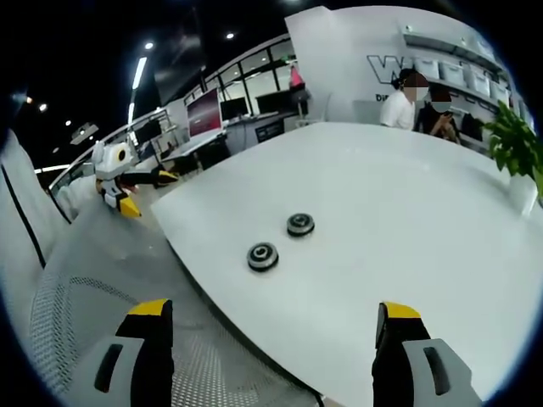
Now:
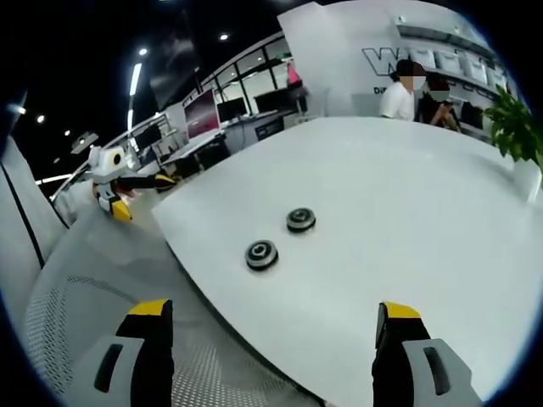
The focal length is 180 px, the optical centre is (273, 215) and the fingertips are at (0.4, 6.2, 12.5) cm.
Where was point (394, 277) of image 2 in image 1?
[390, 283]
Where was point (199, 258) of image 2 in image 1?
[201, 257]
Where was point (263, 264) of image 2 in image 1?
[264, 265]
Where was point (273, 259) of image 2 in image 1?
[274, 261]
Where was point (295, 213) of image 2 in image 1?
[295, 217]
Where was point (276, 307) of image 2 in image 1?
[276, 307]
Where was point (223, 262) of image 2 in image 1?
[224, 262]
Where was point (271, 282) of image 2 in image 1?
[271, 284]
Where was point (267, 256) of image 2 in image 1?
[268, 258]
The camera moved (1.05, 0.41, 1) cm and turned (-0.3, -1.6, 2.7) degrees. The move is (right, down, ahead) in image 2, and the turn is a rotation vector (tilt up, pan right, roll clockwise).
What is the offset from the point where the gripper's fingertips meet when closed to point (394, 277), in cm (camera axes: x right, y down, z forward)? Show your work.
In image 1: (390, 283)
Lens distortion: too large to triangulate
Depth by eye ≈ 15.6 cm
Right of the camera ≈ 13.3 cm
Down from the camera ≈ 6.8 cm
Offset = (right, down, depth) − fingertips = (13.3, 6.8, 15.6) − (0.4, 6.2, 12.5) = (12.9, 0.6, 3.1) cm
Would the fingertips close on that exact spot? no
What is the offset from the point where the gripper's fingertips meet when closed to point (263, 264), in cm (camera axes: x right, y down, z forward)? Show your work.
In image 1: (264, 265)
Lens distortion: small
With the camera's turn undone = (264, 265) rotated by (0.3, 1.6, -2.7) degrees = (271, 264)
Shift in x = 271 − 263 = 8 px, too small to triangulate
Depth by eye ≈ 20.9 cm
Right of the camera = (x − centre x) × depth / focal length = (263 − 273) × 20.9 / 180 = -1.2 cm
Down from the camera = (y − centre y) × depth / focal length = (264 − 215) × 20.9 / 180 = 5.7 cm
Offset = (right, down, depth) − fingertips = (-1.2, 5.7, 20.9) − (0.4, 6.2, 12.5) = (-1.6, -0.5, 8.4) cm
Would the fingertips close on that exact spot? no
